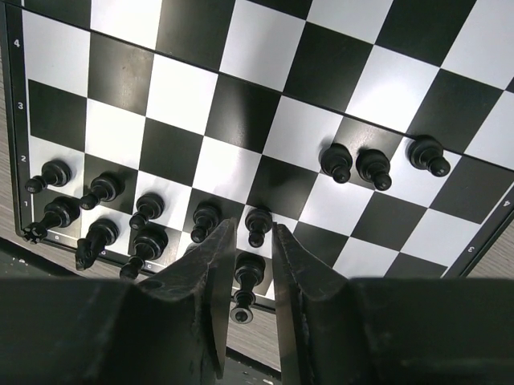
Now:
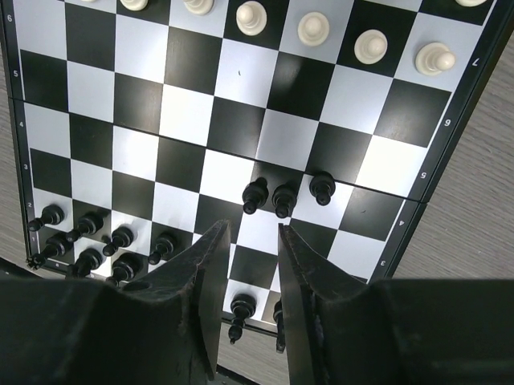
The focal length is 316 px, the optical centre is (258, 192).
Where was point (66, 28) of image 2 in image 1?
out of view
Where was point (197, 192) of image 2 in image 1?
[260, 152]
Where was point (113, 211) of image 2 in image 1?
[141, 172]
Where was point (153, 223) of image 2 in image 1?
[194, 190]
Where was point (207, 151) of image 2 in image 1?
[282, 98]
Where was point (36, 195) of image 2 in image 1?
[33, 145]
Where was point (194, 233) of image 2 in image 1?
[246, 205]
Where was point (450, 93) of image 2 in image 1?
out of view
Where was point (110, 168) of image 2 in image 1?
[143, 113]
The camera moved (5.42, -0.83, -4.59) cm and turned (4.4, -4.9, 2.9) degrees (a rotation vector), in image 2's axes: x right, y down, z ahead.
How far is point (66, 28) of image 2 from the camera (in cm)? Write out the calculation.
Match in image 1: out of view, so can't triangulate
Depth by eye ≈ 18.2 cm
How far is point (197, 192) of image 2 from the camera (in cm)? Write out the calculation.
Match in image 1: (260, 152)
Lens distortion: small
With the camera's turn undone = (260, 152) rotated by (-4.4, 4.9, -2.9) degrees = (286, 176)
Disparity in x = 286 − 197 = 89 px
Pixels from centre = 286 − 258 = 28 px
Depth = (focal length × move right − pixels from centre × move ahead) / disparity = (316 × 5.42 − 28 × (-4.59)) / 89 = (1712.72 − (-128.52)) / 89 = 1841.24 / 89 = 20.7 cm
